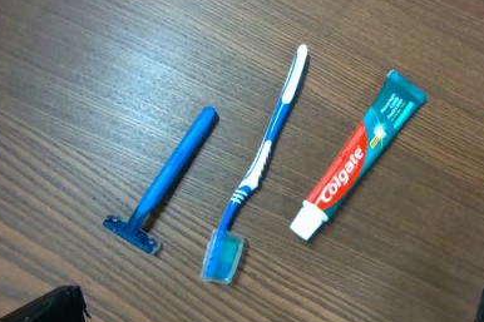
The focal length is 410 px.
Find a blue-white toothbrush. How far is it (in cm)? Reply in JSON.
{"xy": [225, 248], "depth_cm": 28.5}
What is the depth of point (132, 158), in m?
0.302
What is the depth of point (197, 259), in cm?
29.5
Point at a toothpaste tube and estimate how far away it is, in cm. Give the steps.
Position in the image: (400, 99)
Edge pixels: (292, 229), (410, 82)
Size in the image = √((410 − 292)² + (229 − 82)²) = 189 px
Physical size ≈ 14.4 cm
Depth = focal length × physical size ÷ size in the image = 410 × 14.4 ÷ 189 = 31.2 cm
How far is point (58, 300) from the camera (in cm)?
8.5
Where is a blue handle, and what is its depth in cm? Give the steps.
Position in the image: (191, 142)
Edge pixels: (129, 231), (213, 109)
Size in the image = √((213 − 129)² + (231 − 109)²) = 148 px
Physical size ≈ 10.5 cm
Depth = focal length × physical size ÷ size in the image = 410 × 10.5 ÷ 148 = 29.1 cm
